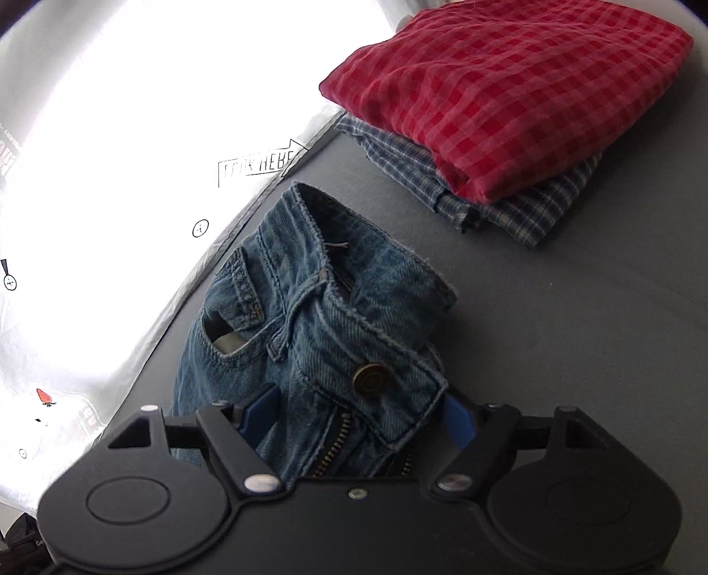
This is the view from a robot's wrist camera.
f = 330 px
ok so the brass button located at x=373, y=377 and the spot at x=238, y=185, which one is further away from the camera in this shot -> The spot at x=238, y=185
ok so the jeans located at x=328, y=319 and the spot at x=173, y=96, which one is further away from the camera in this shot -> The spot at x=173, y=96
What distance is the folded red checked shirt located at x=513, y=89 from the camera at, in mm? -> ~117 millimetres
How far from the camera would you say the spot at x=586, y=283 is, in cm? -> ~13.4 centimetres
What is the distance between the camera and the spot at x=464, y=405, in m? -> ~0.103 metres
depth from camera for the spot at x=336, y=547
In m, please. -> ~0.041 metres
